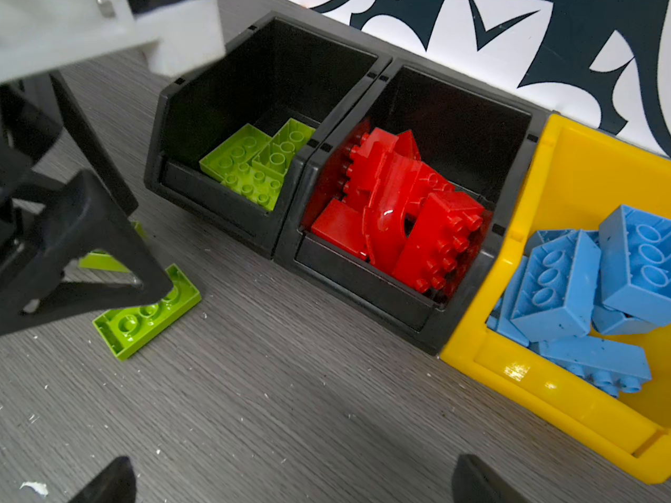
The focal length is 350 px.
(1) lateral offset of the yellow container seen at <648, 431> from the gripper fingers, in mm?
Solution: Close to 171 mm right.
(2) Describe the move, relative to the hand, that would put the fingertips at the green brick seen at <234, 154>. (Unit: mm)
Solution: 63 mm left, 34 mm up and 251 mm forward.
(3) How much does the wrist need to advance for the fingertips to be even with the lime green lego seen at <132, 325>, in mm?
Solution: Looks like 134 mm.
(4) Camera view: the lime green lego seen at <132, 325> left or right of the gripper?
Solution: Hmm, left.
(5) Relative to where the hand is now, is the end black bin seen at <286, 73> left or right?
Solution: Left, as far as I can tell.
(6) Robot self-check: advance 91 mm in gripper direction; still short of the yellow container seen at <648, 431>? (yes/no)
Solution: No.
(7) How far does the hand need to go straight ahead to be even with the end black bin seen at <286, 73>, in mm?
Solution: 325 mm along the approach axis.
